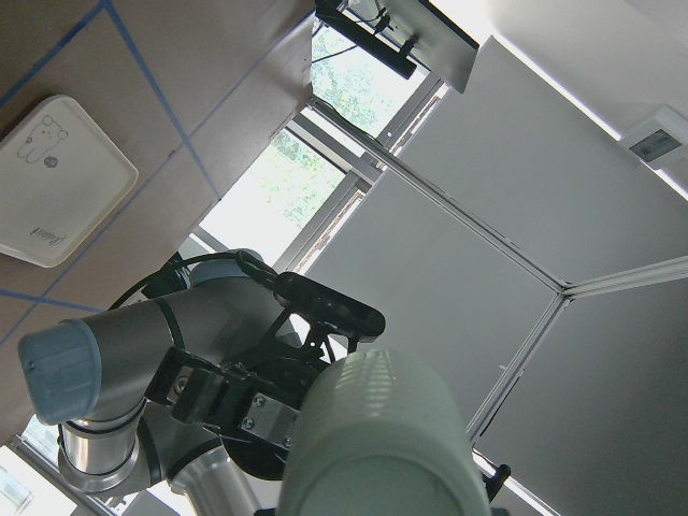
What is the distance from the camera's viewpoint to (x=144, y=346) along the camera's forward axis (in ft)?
1.257

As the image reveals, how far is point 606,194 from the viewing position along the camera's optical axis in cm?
245.0

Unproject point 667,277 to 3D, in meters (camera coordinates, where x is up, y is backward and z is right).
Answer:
(-0.039, -1.090, 0.707)

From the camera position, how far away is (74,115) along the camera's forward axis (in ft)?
2.185

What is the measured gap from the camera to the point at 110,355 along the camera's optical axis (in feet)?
1.211

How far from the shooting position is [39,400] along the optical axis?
351mm

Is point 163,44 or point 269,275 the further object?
point 163,44

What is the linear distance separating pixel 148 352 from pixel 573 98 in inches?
104.49

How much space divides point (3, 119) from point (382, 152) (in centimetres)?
99.4

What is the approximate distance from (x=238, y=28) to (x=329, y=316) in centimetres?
70.7

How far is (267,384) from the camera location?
0.917 feet

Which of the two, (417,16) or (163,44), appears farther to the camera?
(417,16)

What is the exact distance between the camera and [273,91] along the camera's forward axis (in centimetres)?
118.3

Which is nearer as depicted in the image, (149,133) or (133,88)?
(133,88)

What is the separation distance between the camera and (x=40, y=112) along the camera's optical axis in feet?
1.996

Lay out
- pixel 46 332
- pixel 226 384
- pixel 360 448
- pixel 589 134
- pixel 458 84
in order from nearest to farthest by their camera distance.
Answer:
pixel 360 448 → pixel 226 384 → pixel 46 332 → pixel 458 84 → pixel 589 134

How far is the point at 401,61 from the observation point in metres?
1.176

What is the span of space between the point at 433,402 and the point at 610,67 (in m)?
2.466

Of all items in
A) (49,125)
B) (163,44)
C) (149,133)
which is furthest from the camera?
(149,133)

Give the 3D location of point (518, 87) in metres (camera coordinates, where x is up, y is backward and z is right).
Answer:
(0.874, -2.525, 0.883)

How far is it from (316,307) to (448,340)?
6.630 ft

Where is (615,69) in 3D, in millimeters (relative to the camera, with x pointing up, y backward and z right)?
(827, -2152, 1174)

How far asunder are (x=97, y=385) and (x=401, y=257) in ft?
6.592
